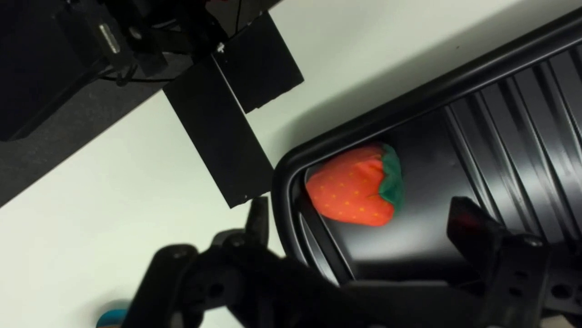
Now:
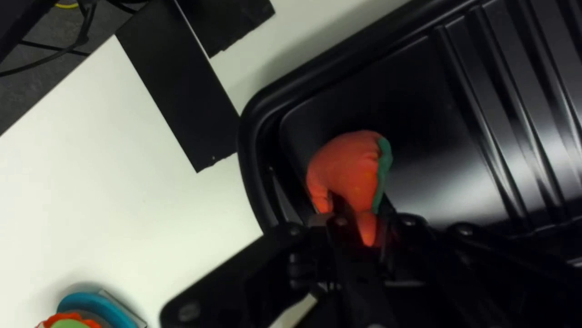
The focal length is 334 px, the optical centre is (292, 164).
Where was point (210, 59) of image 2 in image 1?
[246, 114]
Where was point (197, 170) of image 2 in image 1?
[230, 206]
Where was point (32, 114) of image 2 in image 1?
[81, 152]
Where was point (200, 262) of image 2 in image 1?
hidden
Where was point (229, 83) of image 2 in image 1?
[263, 135]
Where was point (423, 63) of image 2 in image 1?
[429, 126]
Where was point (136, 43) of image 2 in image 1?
[180, 97]
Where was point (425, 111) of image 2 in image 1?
[431, 165]
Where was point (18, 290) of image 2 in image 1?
[56, 306]
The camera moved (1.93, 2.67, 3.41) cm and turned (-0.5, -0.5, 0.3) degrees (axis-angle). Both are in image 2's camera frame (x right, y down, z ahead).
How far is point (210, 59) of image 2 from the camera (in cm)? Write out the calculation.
Match in image 1: (246, 114)
Lens distortion: small
Corrected for the turn = (246, 114) rotated by (0.5, 0.5, -0.3) degrees = (249, 111)
Disparity in y = 111 − 59 = 52 px
Pixels from centre = 111 − 164 = -53 px
Depth = (focal length × move down − pixels from centre × move ahead) / disparity = (334 × 2.67 − (-53) × 3.41) / 52 = (891.78 − (-180.73)) / 52 = 1072.51 / 52 = 20.6 cm
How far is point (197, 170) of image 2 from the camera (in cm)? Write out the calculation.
Match in image 1: (230, 206)
Lens distortion: small
Corrected for the turn = (230, 206) rotated by (0.5, 0.5, -0.3) degrees = (233, 203)
Disparity in x = 233 − 197 = 36 px
Pixels from centre = 233 − 292 = -59 px
Depth = (focal length × move right − pixels from centre × move ahead) / disparity = (334 × 1.93 − (-59) × 3.41) / 36 = (644.62 − (-201.19)) / 36 = 845.81 / 36 = 23.5 cm
